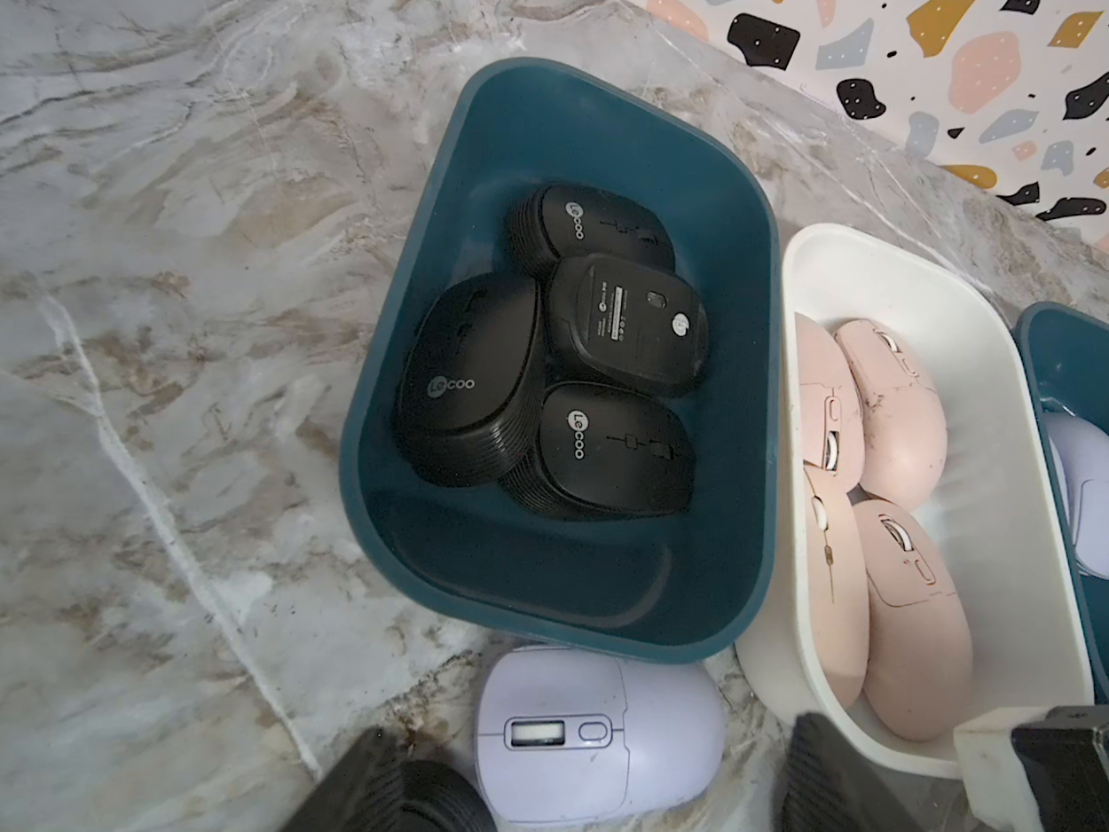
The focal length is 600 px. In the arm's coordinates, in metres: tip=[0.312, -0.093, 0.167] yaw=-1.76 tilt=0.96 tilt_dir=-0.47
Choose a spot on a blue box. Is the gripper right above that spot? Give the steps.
Blue box: pixel (729, 305)
Spot straight below the gripper: (431, 730)
Gap right in the image: about 0.129 m
Gap up in the image: about 0.187 m
Image right, in the arm's axes = (cos(yaw), sin(yaw)) = (cos(-1.76), sin(-1.76)) = (-0.188, -0.982)
Image up, in the arm's axes = (-sin(yaw), cos(yaw)) = (0.982, -0.188)
Move = gap right * image right + gap up * image up = 0.129 * (-0.188, -0.982) + 0.187 * (0.982, -0.188) = (0.159, -0.162) m
Goal = tip + move = (0.312, -0.093) + (0.159, -0.162) = (0.471, -0.255) m
Distance to move = sqrt(0.159^2 + (-0.162)^2) = 0.227 m
Lined up (within 0.02 m)? 0.227 >= 0.02, so no
